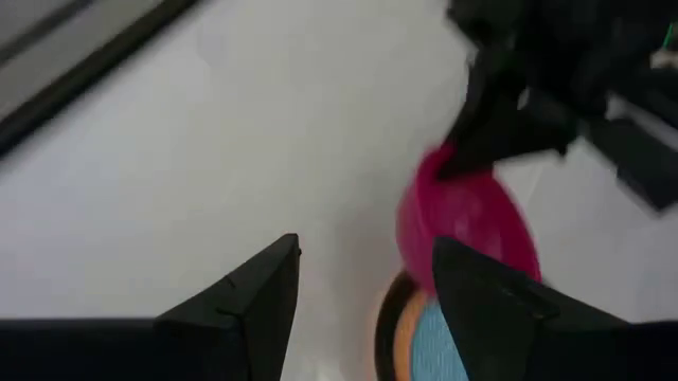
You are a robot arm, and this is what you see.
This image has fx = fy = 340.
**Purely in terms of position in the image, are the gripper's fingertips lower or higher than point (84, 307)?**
higher

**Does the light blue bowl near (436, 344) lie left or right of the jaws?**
right

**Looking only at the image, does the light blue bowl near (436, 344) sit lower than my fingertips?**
yes

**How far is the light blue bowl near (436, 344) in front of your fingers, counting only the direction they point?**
roughly 15.1 centimeters

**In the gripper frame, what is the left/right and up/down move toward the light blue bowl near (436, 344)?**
right 7.7 centimeters and down 18.1 centimeters

